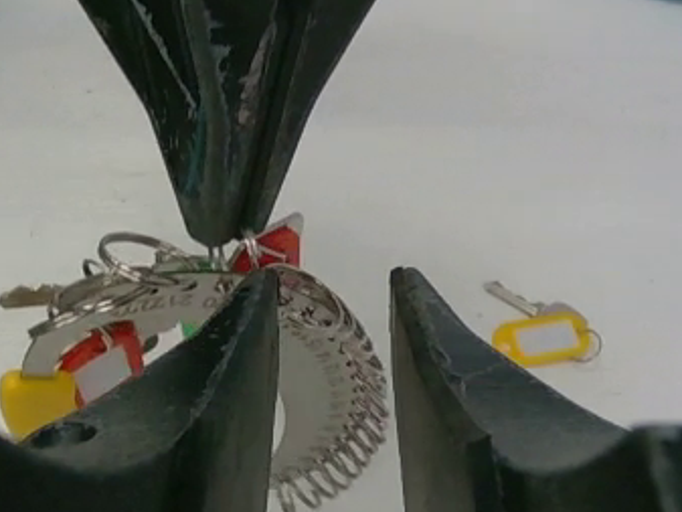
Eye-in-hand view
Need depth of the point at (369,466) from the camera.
The point at (369,466) sits about 330 mm away.
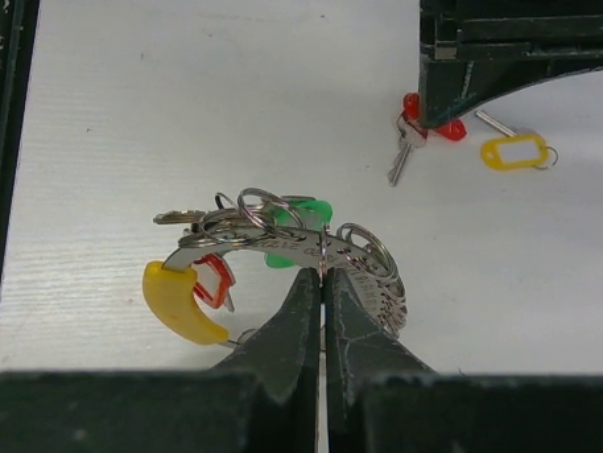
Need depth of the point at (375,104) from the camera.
The point at (375,104) sits about 328 mm away.
